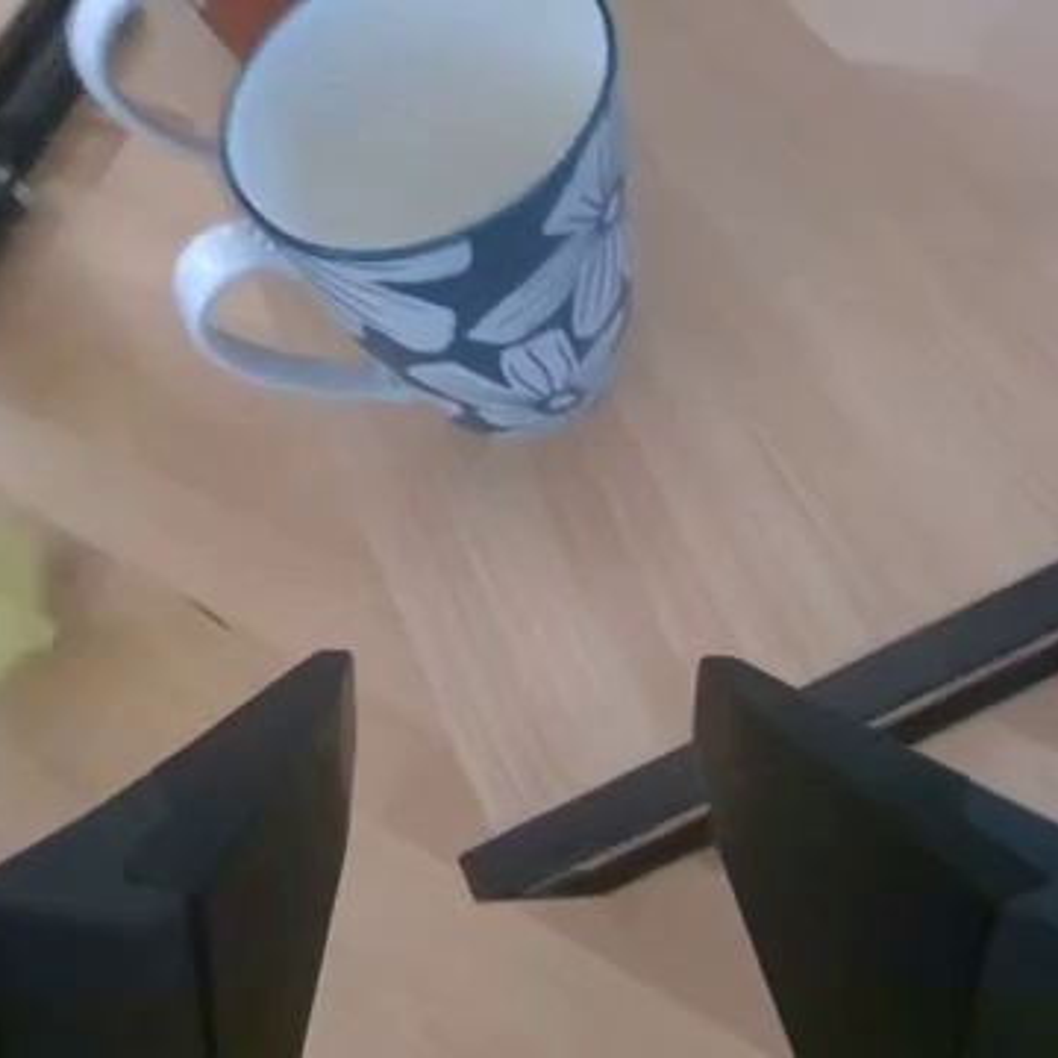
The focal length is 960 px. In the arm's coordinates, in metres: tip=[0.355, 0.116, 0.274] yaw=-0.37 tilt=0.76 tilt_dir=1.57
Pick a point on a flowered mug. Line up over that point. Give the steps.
Flowered mug: at (415, 148)
Where the gripper would land: (669, 774)
Error right in the image ≈ -0.032 m
Error up in the image ≈ 0.118 m
Image right, in the arm's axes = (cos(yaw), sin(yaw)) = (cos(-0.37), sin(-0.37)) = (0.932, -0.362)
Image up, in the arm's axes = (-sin(yaw), cos(yaw)) = (0.362, 0.932)
Move = error right × image right + error up × image up = -0.032 × (0.932, -0.362) + 0.118 × (0.362, 0.932) = (0.013, 0.122) m
Target = tip + move = (0.355, 0.116) + (0.013, 0.122) = (0.368, 0.238) m
Length of the move = √(0.013² + 0.122²) = 0.123 m
Lined up to begin with (within 0.02 m)? 0.123 ≥ 0.02, so no
